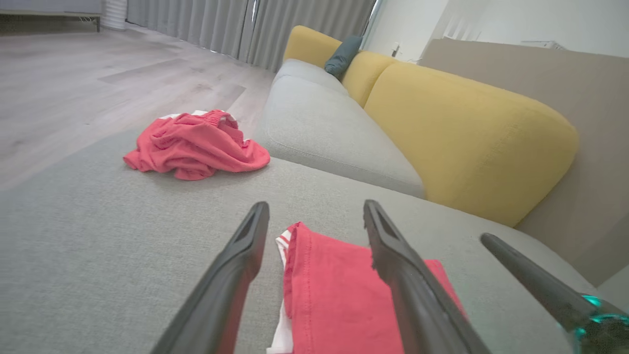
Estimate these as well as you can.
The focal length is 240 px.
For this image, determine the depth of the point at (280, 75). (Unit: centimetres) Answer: It's 160.1 cm away.
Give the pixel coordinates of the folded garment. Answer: (339, 294)
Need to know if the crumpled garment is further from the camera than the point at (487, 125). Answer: no
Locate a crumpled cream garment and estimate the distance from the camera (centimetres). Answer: I don't see the crumpled cream garment anywhere in the frame.
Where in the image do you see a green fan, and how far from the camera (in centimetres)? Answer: There isn't a green fan in this view.
